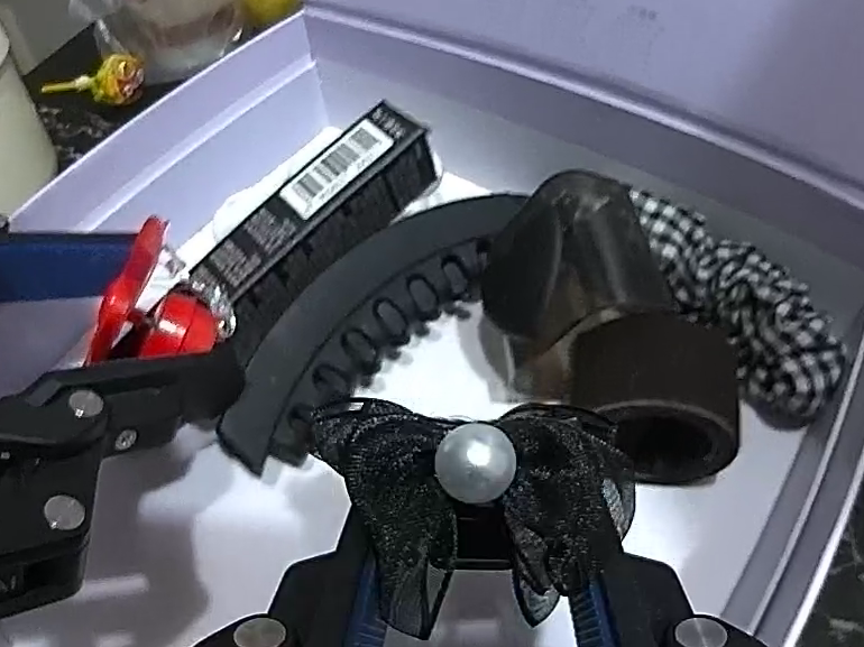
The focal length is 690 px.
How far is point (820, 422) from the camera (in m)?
0.166
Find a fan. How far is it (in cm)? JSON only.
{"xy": [146, 306], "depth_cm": 15.4}
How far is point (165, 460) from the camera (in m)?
0.183
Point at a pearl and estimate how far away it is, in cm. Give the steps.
Position in the image: (477, 469)
Opposite edges: (475, 422), (475, 505)
Size in the image = 505 - 422 = 83 px
Actual size: about 1.2 cm
Distance = focal length * actual size / size in the image = 690 * 1.2 / 83 = 10.0 cm
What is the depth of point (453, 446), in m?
0.096
